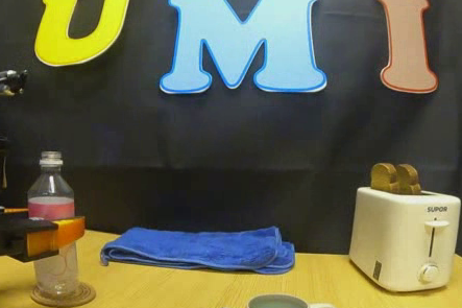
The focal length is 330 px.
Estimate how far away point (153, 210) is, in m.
0.742
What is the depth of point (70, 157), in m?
0.742
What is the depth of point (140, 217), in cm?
75.1
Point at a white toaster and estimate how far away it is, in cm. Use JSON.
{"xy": [407, 223], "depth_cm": 42.3}
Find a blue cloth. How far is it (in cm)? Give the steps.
Location: (249, 250)
Edges: (101, 250), (293, 250)
Apparent span = 293 − 101 = 192 px
Physical span ≈ 36.7 cm
Depth = focal length × physical span / apparent span = 330 × 36.7 / 192 = 63.1 cm
